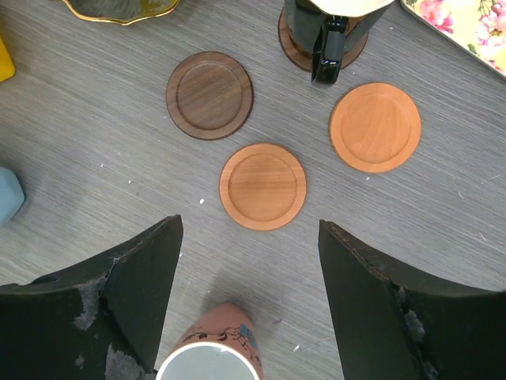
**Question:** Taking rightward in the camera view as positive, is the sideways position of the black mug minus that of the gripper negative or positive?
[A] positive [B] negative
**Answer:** A

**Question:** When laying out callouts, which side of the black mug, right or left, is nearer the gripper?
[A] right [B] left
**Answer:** B

